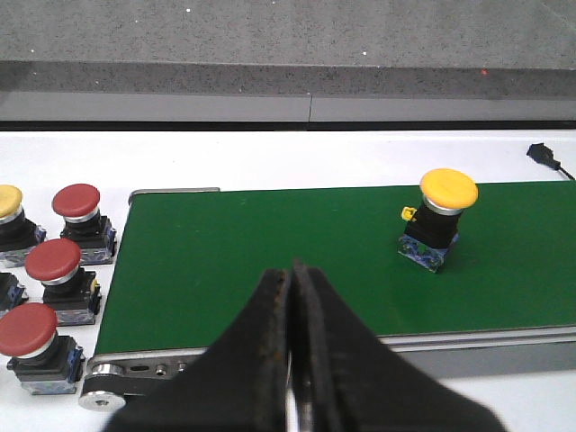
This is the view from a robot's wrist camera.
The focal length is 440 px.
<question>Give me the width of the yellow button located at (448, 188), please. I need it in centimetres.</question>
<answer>4 centimetres</answer>
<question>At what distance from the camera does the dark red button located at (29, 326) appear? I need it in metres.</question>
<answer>0.29 metres</answer>
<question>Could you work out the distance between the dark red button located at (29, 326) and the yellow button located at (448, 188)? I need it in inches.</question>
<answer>12 inches</answer>
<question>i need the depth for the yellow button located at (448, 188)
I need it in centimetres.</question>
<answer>31 centimetres</answer>
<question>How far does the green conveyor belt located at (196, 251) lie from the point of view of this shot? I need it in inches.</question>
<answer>14 inches</answer>
